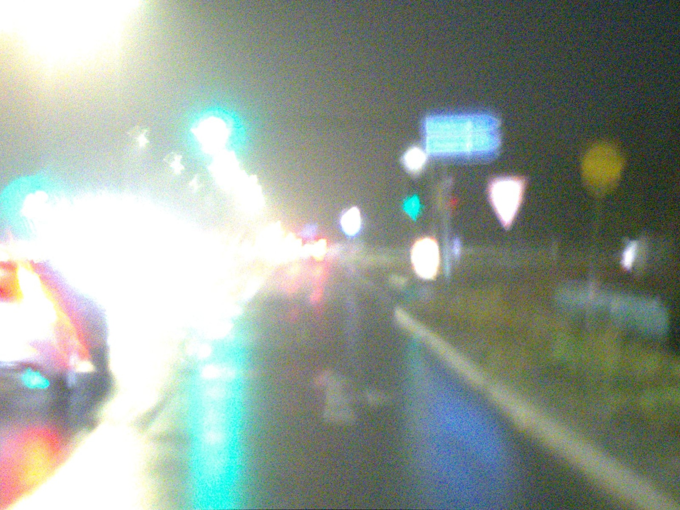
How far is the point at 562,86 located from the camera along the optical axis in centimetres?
4817

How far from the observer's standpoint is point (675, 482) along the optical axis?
325 inches

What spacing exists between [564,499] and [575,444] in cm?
238

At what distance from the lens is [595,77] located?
48123mm

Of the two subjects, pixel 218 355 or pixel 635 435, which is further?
pixel 218 355

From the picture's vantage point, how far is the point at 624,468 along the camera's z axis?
365 inches

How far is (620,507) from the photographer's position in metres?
8.48

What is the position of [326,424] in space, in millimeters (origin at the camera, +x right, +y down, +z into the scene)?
(-110, 1386, 12014)

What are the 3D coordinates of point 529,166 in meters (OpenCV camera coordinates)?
(6.36, -2.94, 48.86)

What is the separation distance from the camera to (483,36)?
48.2 metres

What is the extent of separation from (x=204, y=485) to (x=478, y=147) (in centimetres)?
4028

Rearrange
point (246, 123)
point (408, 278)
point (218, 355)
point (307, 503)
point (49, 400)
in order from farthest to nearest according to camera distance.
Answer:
point (246, 123), point (408, 278), point (218, 355), point (49, 400), point (307, 503)

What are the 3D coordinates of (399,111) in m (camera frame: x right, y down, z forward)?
(1.99, -4.76, 48.65)

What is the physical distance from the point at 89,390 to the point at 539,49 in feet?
119

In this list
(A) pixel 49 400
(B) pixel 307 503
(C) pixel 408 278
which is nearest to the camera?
(B) pixel 307 503

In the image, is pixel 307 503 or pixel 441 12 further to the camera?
pixel 441 12

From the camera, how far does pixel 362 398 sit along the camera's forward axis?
46.0 feet

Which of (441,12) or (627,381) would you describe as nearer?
(627,381)

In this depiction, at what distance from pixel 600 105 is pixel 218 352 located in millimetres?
30850

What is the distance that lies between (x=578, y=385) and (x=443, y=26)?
3672 cm

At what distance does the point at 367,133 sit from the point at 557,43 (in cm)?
690

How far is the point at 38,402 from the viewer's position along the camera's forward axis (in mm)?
12598

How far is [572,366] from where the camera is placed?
49.2 ft
